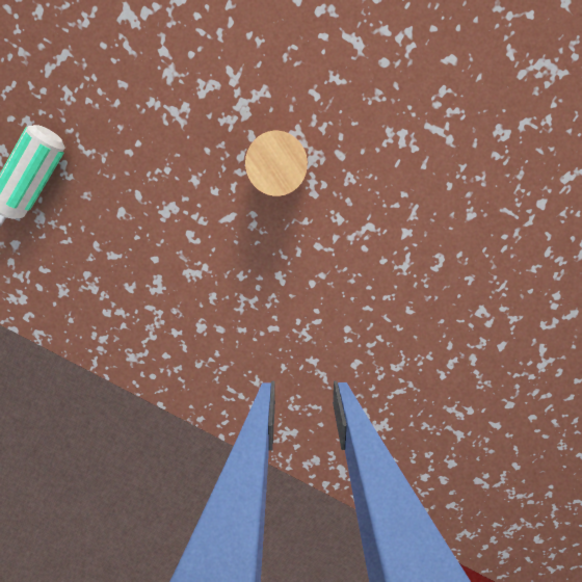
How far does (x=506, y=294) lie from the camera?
26.3cm

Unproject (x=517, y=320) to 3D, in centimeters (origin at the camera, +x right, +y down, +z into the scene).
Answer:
(15.8, 2.1, 26.8)

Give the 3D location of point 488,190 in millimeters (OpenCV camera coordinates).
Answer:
(125, -64, 243)

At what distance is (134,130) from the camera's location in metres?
0.239

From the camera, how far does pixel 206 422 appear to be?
0.989 feet

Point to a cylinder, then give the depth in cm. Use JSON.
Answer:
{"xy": [275, 163], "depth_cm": 20.6}

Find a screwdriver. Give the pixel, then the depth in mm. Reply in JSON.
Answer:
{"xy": [28, 170], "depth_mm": 228}

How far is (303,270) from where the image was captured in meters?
0.262

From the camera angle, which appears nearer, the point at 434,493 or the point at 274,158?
the point at 274,158

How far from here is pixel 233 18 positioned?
21.9 centimetres

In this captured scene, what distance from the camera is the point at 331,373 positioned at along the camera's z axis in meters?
0.285

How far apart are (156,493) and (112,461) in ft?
0.559

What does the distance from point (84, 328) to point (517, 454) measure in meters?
0.345

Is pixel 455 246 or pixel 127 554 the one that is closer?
pixel 455 246

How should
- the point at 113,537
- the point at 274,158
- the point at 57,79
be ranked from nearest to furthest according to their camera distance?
the point at 274,158, the point at 57,79, the point at 113,537

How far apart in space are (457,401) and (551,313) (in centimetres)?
9.0

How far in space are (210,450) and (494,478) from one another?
999 mm

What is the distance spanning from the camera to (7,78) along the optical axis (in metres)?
0.232

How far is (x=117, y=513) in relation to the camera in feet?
4.085
